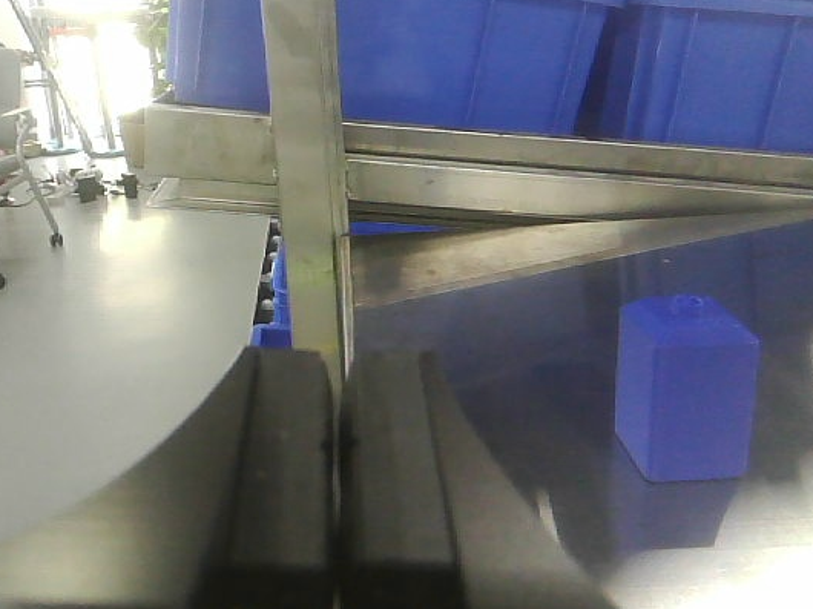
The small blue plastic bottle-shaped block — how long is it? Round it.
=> 8 cm
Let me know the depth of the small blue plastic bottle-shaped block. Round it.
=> 32 cm
